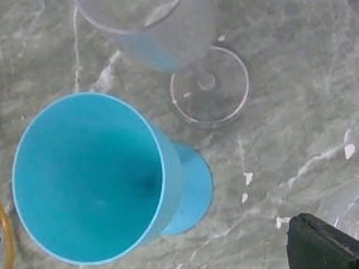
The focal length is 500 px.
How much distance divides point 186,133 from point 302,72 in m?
0.102

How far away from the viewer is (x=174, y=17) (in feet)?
0.661

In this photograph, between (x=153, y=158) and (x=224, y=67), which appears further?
(x=224, y=67)

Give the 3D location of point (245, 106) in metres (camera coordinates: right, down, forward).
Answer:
(0.052, -0.022, 0.398)

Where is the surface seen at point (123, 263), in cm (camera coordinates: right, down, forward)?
(-4.6, 10.6, 40.2)

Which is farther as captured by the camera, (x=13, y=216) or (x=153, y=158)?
(x=13, y=216)

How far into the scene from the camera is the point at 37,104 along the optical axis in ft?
1.436

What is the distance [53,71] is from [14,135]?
6.7cm

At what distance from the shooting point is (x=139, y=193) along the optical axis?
351 millimetres

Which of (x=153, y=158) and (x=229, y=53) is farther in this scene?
(x=229, y=53)

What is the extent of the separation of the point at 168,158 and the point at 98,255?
0.060 metres

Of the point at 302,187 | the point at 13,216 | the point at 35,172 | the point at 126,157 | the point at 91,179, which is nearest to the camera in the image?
the point at 35,172

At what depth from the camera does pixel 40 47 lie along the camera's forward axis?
0.444 metres

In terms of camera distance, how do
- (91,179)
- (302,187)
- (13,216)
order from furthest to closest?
(13,216) > (302,187) > (91,179)

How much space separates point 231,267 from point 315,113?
0.135 metres

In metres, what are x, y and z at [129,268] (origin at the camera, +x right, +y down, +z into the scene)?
(-0.041, 0.110, 0.401)

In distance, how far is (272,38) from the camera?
15.80 inches

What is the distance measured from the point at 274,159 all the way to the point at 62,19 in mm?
223

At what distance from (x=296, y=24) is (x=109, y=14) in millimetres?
218

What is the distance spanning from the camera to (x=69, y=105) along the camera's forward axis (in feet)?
0.841

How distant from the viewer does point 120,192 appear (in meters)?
0.330

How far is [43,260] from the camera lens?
41.7cm

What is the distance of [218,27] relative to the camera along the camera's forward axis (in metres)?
0.412
